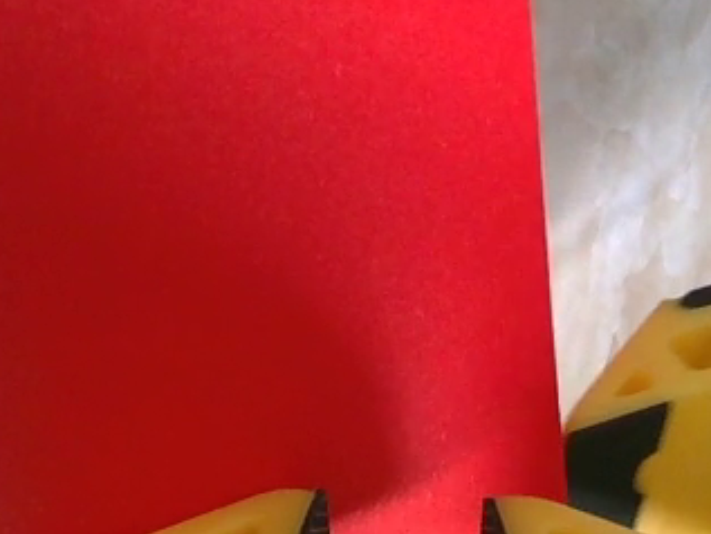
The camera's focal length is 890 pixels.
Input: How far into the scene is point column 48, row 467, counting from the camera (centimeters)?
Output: Maybe 8.7 centimeters.
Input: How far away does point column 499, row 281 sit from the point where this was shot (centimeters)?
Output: It's 9.7 centimeters away.
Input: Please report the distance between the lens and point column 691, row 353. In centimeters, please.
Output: About 13.7 centimeters.
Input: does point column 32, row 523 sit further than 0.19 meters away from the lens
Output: No.
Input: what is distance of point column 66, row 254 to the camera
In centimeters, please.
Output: 8.0 centimeters from the camera.
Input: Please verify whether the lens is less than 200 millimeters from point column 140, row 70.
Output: Yes.
